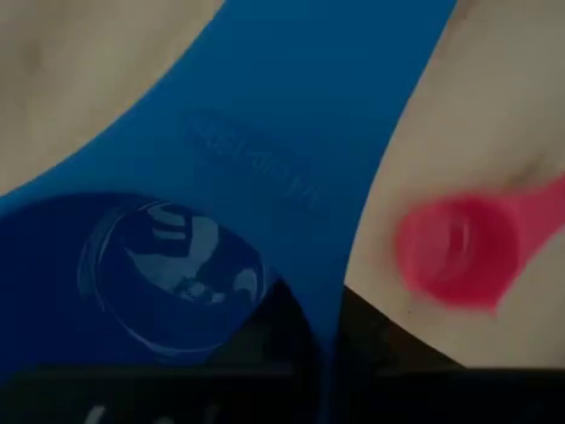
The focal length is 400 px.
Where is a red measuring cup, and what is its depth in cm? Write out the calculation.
Position in the image: (471, 236)
Edges: (484, 193), (504, 291)
Apparent size = √((504 - 484)² + (291 - 193)²) = 100 px
Physical size ≈ 6.9 cm
Distance from the camera = focal length × physical size / apparent size = 400 × 6.9 / 100 = 27.6 cm
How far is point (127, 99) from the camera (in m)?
0.28
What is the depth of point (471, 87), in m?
0.29
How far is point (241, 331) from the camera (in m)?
0.07
